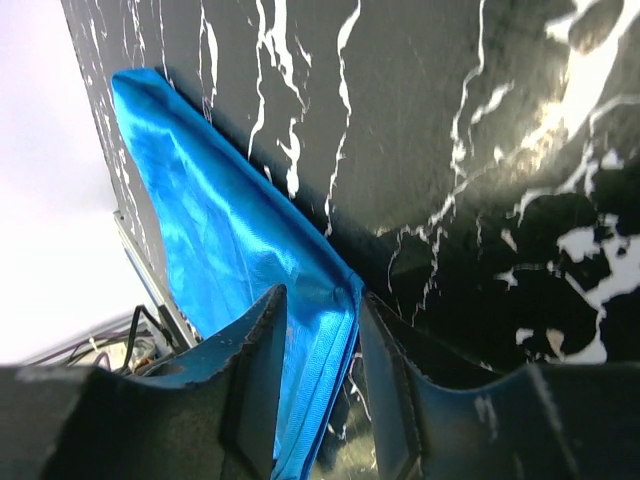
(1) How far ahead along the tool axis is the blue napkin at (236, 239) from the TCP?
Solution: 4.5 cm.
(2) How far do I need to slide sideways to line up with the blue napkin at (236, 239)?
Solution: Left by 4.1 cm.
